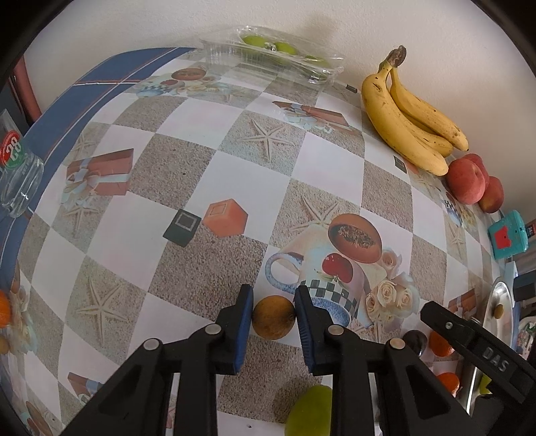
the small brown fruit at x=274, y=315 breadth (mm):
23
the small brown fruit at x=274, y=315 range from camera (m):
0.104
